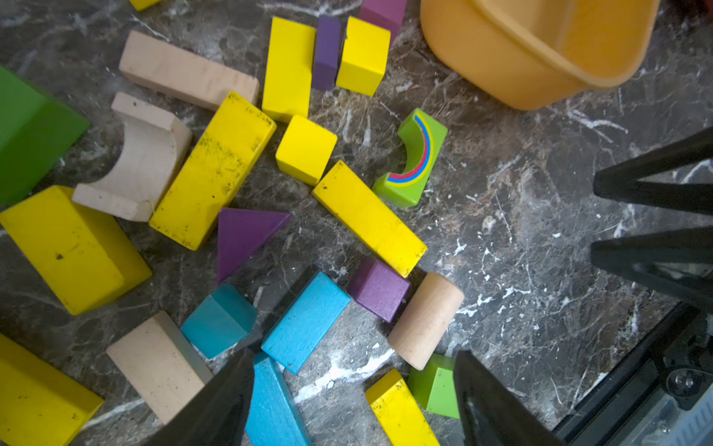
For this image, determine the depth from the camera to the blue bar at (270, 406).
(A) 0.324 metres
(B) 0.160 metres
B
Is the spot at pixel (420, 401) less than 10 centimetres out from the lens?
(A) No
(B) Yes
A
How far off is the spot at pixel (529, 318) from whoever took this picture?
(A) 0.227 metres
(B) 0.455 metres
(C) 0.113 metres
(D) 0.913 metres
A
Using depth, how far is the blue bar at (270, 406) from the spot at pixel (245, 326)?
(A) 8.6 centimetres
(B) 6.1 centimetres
B
